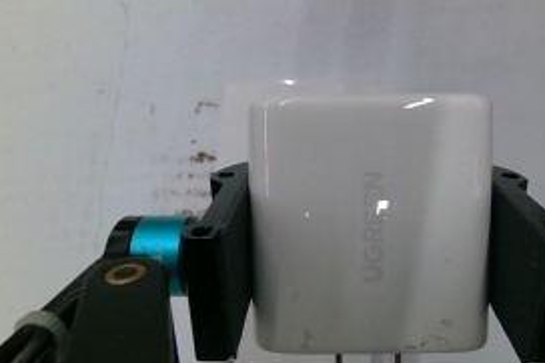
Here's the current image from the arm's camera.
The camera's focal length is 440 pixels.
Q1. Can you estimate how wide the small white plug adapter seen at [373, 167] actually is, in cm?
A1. Looks like 4.0 cm.

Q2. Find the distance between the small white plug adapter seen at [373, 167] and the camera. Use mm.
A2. The camera is 73 mm from the small white plug adapter seen at [373, 167].

